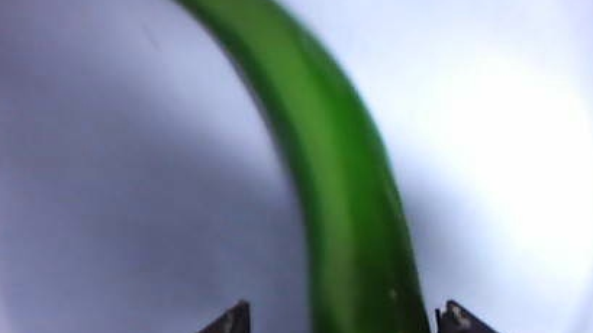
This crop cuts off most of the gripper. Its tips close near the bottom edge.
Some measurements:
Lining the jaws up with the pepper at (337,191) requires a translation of two millimetres left and fifteen millimetres up.
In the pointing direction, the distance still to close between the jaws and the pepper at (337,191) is thirty-seven millimetres.
